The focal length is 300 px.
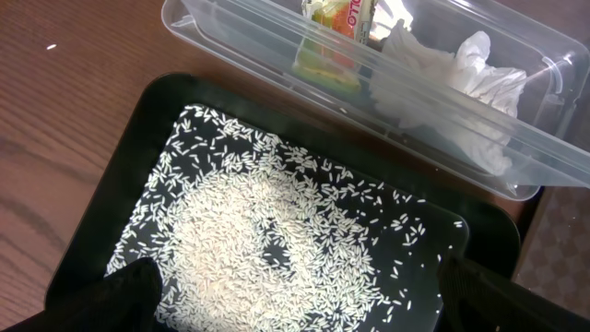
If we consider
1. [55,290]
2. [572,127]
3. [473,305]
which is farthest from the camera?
[572,127]

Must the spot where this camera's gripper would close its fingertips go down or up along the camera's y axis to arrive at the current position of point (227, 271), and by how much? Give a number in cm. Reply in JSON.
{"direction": "down", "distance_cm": 4.6}

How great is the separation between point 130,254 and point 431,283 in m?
0.232

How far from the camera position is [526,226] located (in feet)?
0.755

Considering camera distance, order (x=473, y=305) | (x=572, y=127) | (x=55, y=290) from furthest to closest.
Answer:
(x=572, y=127)
(x=55, y=290)
(x=473, y=305)

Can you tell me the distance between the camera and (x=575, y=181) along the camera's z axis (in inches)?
6.50

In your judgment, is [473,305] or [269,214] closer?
[473,305]

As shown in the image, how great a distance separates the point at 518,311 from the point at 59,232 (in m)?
0.290

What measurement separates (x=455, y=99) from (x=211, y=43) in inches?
7.52

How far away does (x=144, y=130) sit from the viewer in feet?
0.702

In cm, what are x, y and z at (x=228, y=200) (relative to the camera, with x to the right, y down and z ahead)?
(-5.3, 2.6, 23.2)

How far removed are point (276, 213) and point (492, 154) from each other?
6.58 inches

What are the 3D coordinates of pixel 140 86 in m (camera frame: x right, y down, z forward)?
(-0.128, -0.066, 0.243)

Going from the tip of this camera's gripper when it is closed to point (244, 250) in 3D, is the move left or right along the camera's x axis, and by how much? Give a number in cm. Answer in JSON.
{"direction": "left", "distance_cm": 3.8}

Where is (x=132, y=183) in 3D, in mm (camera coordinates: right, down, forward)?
(-123, 12, 224)

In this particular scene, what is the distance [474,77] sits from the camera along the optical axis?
0.205 meters

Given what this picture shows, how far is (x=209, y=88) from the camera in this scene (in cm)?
22.0

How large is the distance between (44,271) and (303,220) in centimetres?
20.5

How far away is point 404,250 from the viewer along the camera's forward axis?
22.9 centimetres

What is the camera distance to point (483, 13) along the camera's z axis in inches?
9.66

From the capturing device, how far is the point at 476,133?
168mm

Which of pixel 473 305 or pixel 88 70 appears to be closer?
pixel 473 305

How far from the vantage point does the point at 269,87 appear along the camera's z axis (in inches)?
9.53

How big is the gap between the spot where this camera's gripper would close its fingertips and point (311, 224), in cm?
13.5

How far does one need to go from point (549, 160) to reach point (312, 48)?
0.137 meters

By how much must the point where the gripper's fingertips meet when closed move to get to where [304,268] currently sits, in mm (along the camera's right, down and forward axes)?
(7, 44, 131)

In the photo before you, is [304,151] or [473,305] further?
[304,151]
